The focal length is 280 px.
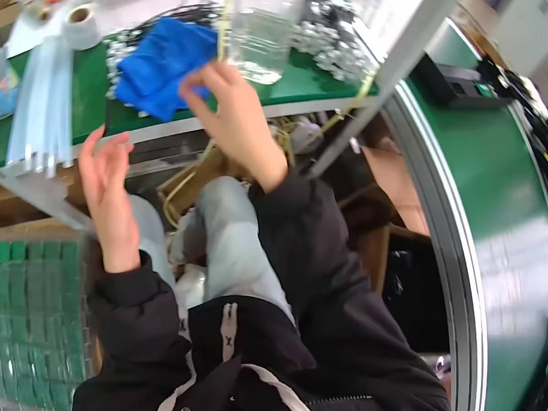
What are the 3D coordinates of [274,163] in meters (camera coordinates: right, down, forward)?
(0.001, -0.045, 0.305)

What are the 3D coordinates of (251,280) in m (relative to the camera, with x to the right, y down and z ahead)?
(-0.040, 0.145, 0.530)

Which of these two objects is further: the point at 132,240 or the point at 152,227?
the point at 152,227

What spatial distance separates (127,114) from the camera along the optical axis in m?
0.369

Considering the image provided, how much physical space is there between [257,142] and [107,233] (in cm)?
18.2

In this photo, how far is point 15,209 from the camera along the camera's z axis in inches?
35.35

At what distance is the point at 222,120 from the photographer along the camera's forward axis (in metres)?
0.273

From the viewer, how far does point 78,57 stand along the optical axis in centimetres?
38.2

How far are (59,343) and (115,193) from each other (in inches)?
28.06

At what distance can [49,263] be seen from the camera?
2.130 feet

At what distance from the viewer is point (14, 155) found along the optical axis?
289 millimetres

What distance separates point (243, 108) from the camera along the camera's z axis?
276 mm

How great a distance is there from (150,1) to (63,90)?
27.9cm

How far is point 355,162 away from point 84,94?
3.889 ft

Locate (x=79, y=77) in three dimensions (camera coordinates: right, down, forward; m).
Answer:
(-0.330, -0.231, 0.371)

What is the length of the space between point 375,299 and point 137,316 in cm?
28.7

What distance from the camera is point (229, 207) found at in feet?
1.902

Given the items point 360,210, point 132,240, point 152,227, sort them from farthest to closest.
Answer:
point 360,210
point 152,227
point 132,240

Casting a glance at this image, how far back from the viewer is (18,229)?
64.9 cm

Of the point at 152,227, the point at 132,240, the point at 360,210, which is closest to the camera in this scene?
the point at 132,240

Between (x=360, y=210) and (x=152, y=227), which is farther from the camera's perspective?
(x=360, y=210)

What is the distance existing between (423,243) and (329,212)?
568 mm
